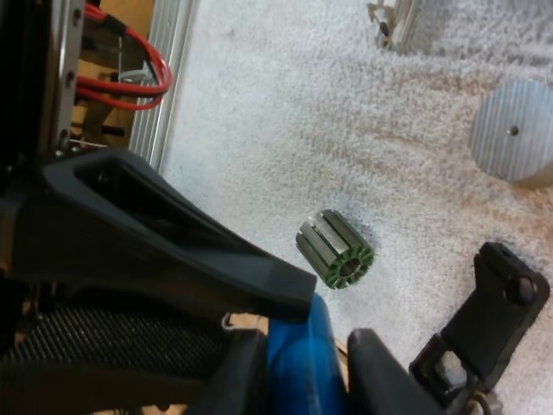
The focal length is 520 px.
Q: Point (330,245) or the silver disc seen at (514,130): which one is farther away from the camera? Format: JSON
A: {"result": "point (330,245)"}
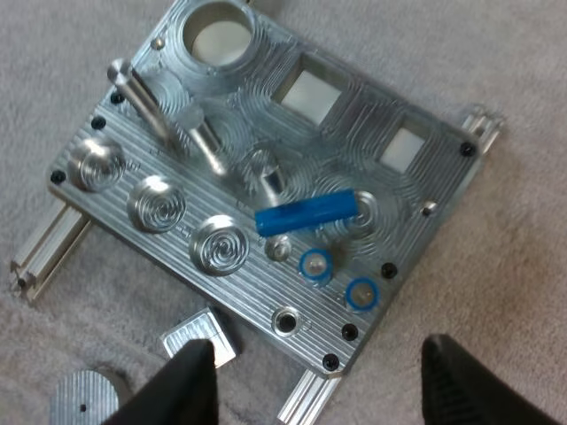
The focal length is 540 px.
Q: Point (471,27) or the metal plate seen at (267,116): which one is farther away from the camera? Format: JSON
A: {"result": "point (471,27)"}
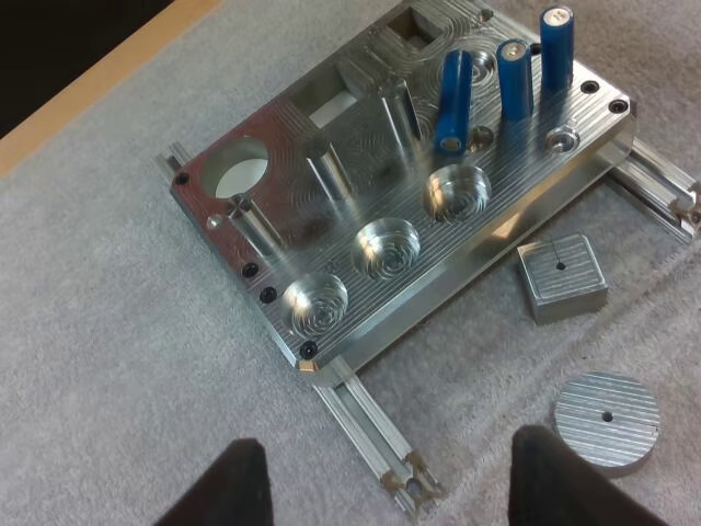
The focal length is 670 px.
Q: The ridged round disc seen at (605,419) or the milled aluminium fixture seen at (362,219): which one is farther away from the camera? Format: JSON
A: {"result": "milled aluminium fixture"}
